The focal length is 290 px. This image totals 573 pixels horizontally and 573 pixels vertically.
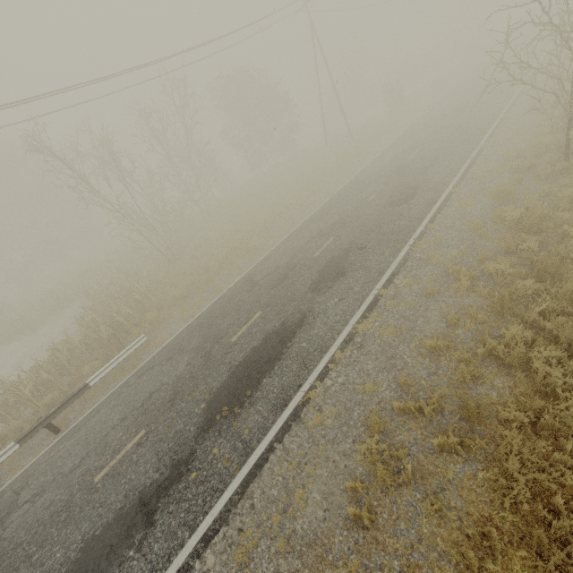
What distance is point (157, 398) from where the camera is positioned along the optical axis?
30.0 ft

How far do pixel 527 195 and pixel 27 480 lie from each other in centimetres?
1874

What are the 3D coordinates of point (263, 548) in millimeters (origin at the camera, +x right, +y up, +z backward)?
(-402, -4613, -5047)

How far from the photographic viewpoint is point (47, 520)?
7109 mm

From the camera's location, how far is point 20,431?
35.3 ft

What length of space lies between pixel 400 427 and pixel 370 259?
6.21m

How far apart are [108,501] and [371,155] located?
24802mm

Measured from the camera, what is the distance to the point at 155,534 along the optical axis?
229 inches

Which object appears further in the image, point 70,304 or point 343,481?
point 70,304

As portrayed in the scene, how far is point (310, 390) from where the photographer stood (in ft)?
23.5

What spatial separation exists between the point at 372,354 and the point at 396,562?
13.0 feet

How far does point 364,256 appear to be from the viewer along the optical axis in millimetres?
10812

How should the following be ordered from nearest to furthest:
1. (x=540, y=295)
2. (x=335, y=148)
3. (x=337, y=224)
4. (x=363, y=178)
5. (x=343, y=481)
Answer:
1. (x=343, y=481)
2. (x=540, y=295)
3. (x=337, y=224)
4. (x=363, y=178)
5. (x=335, y=148)

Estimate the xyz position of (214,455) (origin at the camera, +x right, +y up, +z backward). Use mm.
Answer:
(-1685, -3946, -6699)

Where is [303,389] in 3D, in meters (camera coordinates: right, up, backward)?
(0.44, -2.58, -7.21)

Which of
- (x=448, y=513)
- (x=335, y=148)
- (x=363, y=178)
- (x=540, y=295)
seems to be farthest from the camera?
(x=335, y=148)

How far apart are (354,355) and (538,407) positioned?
368 centimetres

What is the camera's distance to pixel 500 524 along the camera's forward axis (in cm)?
421

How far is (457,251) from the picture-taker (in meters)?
8.97

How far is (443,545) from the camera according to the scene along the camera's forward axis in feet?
13.8

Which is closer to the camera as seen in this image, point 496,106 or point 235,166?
point 496,106

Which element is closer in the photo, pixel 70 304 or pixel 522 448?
pixel 522 448
